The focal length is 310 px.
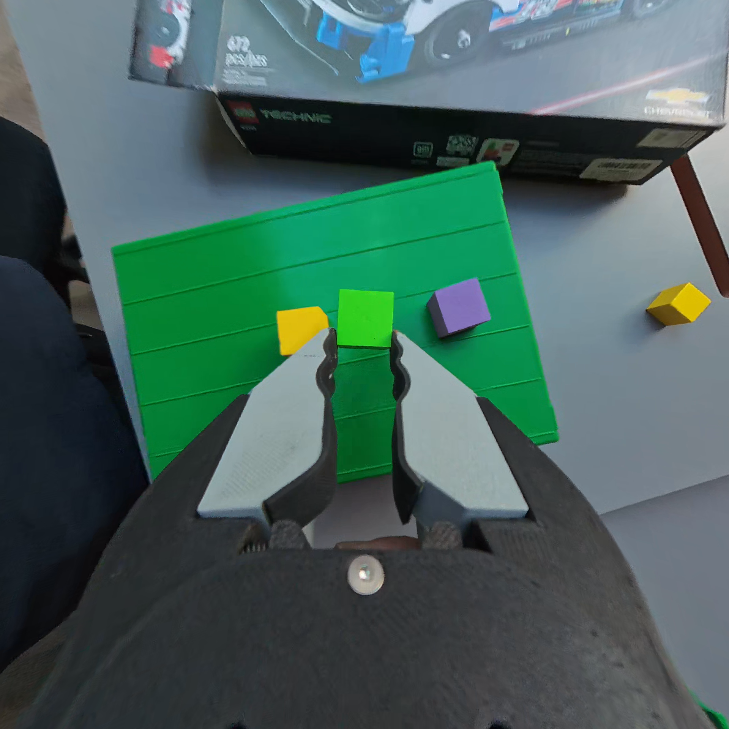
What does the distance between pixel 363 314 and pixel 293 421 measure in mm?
66

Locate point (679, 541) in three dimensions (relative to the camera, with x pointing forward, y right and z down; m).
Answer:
(0.295, 0.304, 0.170)

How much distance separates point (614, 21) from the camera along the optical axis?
0.23 metres

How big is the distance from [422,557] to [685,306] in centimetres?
35.3

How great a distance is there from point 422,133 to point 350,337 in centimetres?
22.5

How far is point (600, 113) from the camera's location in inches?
8.89

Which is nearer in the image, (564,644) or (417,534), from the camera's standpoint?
(564,644)

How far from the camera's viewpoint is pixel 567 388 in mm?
292

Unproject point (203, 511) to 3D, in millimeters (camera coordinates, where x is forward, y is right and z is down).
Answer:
(63, -33, 30)

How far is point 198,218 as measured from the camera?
12.22 inches

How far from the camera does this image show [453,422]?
0.09 meters

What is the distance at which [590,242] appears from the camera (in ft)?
0.97

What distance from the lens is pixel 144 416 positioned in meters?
0.20

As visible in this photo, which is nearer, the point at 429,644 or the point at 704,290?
the point at 429,644

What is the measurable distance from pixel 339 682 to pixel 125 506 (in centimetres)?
34.5

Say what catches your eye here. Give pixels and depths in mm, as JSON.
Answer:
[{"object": "light green cube", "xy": [365, 317], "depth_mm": 136}, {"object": "green board", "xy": [276, 276], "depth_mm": 201}]

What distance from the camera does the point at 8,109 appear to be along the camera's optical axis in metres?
1.14
